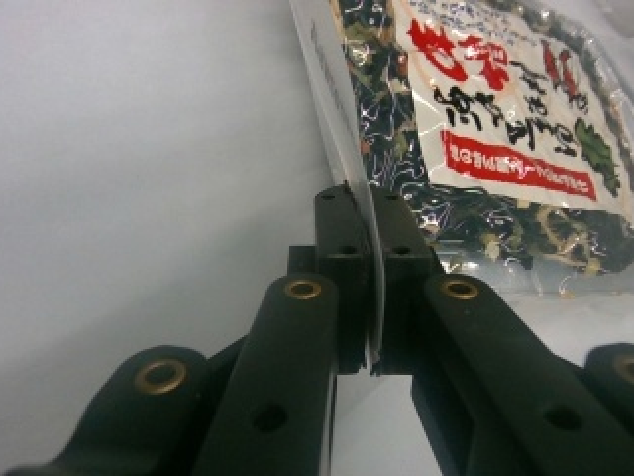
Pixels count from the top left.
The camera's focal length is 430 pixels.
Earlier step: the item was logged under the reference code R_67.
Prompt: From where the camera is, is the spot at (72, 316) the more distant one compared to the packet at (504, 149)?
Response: No.

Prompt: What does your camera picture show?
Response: It shows my black gripper pinching the edge of a clear packet of dark, flaky contents with a Japanese label, over a pale surface.

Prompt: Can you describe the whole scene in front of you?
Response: My black gripper jaws, with brass-coloured rings at their joints, are closed on the edge of a clear plastic packet. The packet holds dark, flaky contents with lighter bits and has a white label with red and black Japanese writing. Behind it is a plain, pale surface.

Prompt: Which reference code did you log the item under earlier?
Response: R_67

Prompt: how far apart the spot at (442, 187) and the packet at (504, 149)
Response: 1.5 inches.

